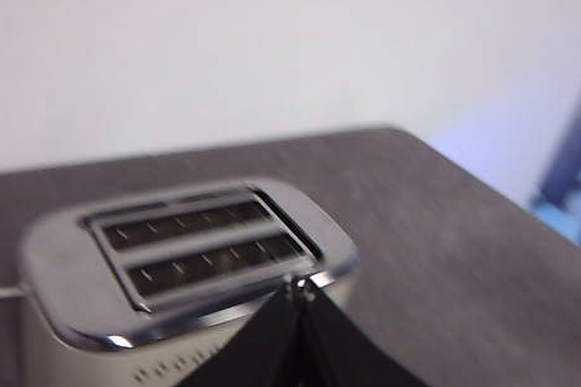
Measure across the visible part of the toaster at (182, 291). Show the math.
Physical span ≈ 25.3 cm
Edge pixels: (22, 319), (356, 262)
Apparent span = √((356 - 22)² + (319 - 262)²) = 339 px
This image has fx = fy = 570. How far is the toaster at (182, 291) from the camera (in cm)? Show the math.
Distance = focal length × physical span / apparent span = 570 × 25.3 / 339 = 42.5 cm
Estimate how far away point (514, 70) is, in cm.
129.4
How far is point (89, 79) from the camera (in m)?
0.776
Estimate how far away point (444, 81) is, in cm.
117.9
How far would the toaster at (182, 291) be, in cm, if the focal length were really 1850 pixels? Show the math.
Distance = focal length × physical span / apparent span = 1850 × 25.3 / 339 = 138.1 cm
